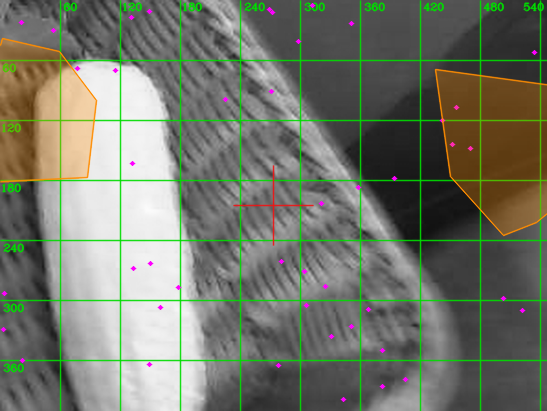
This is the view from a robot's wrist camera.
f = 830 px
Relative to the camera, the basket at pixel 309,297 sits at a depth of 29.7 cm.
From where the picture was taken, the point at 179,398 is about 24.9 cm away.
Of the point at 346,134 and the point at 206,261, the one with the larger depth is the point at 346,134.
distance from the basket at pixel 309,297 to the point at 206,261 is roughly 4.4 cm
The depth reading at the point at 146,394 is 24.4 cm.
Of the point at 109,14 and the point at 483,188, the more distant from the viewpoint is the point at 483,188.
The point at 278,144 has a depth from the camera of 30.1 cm.
